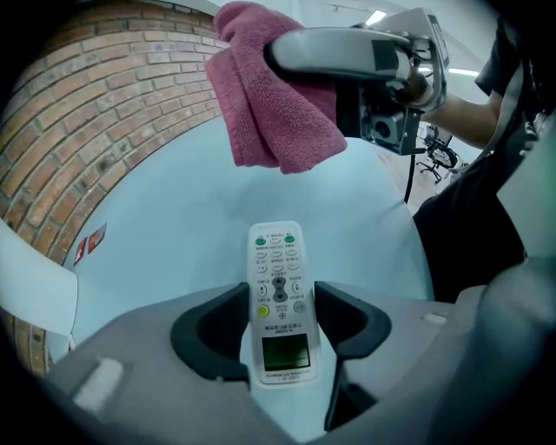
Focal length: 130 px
Prompt: the depth at the spot at (363, 236) in centimeters?
Response: 15.2 cm

Prompt: What depth would a depth sensor at the camera report for the spot at (292, 307) in centimeters?
Response: 9.4 cm

Prompt: Pick the nearer of the spot at (308, 183) and the spot at (185, 220).
Response: the spot at (185, 220)

